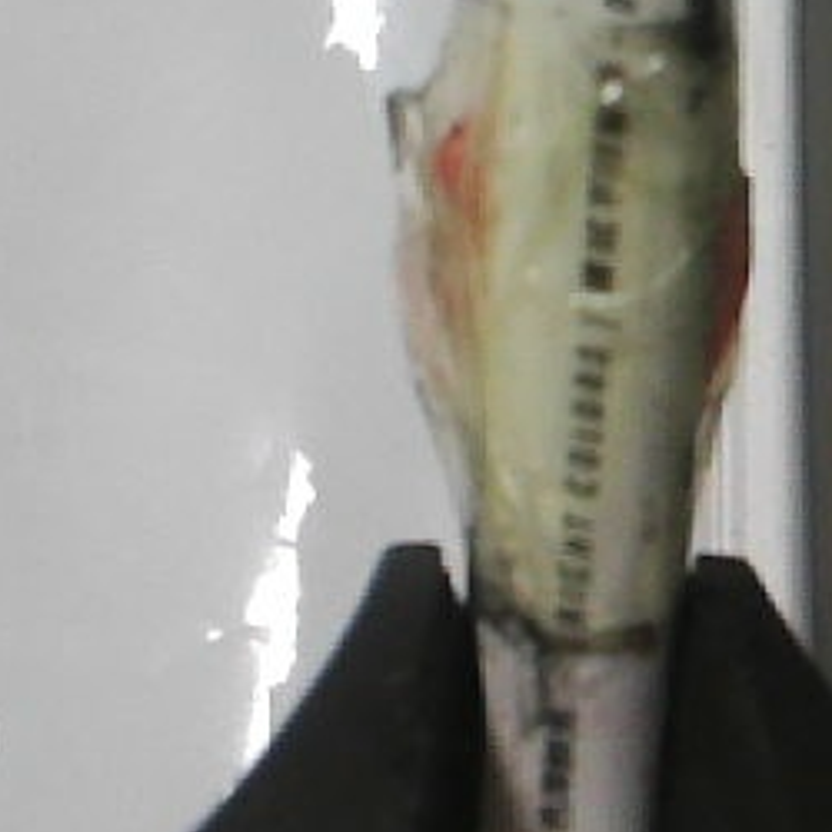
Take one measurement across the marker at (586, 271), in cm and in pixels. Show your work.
Real size ≈ 2.4 cm
Edge pixels: (400, 267), (743, 275)
Apparent size = sqrt((743 - 400)^2 + (275 - 267)^2) = 343 px
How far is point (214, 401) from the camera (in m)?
0.211
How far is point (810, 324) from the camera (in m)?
0.229
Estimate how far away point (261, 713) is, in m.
0.195
